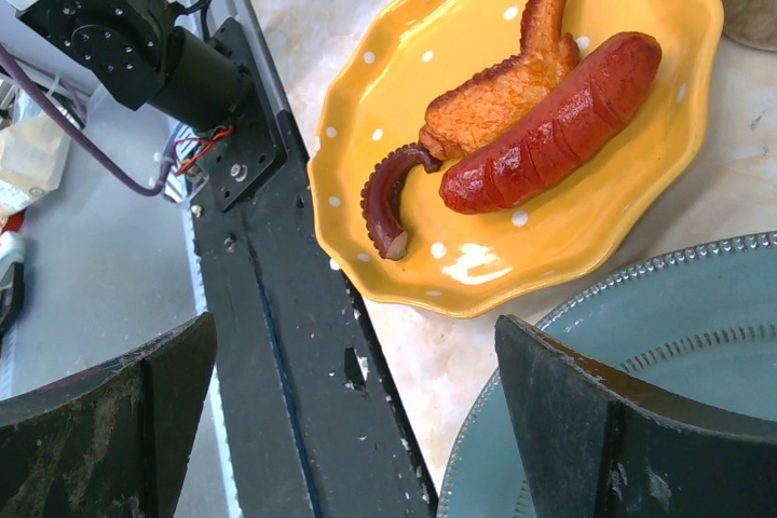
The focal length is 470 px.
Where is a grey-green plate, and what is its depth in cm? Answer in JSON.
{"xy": [701, 318], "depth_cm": 14.6}
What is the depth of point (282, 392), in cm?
26.5
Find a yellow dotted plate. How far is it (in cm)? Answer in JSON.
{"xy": [486, 258], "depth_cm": 20.7}
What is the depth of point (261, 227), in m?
0.32
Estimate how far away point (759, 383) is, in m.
0.14
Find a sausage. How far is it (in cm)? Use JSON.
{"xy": [587, 110], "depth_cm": 16.8}
